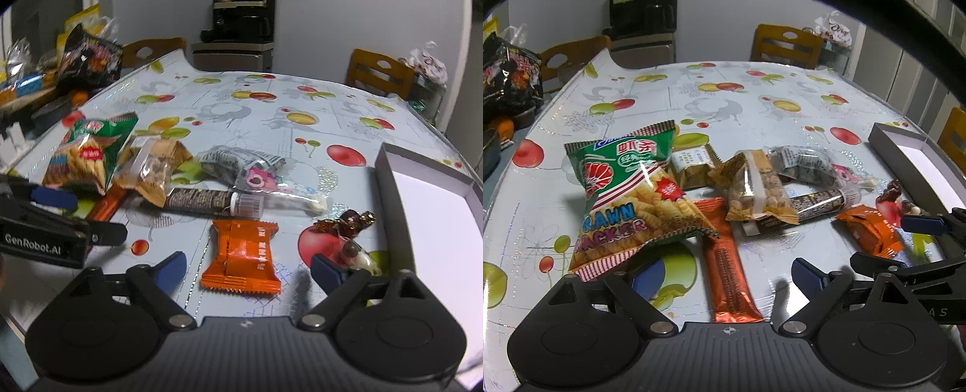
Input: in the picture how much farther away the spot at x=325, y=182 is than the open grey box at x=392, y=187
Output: approximately 5.3 cm
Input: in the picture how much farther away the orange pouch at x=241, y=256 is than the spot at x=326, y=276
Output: approximately 3.7 cm
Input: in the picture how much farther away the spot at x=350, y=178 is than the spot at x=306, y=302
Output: approximately 10.7 cm
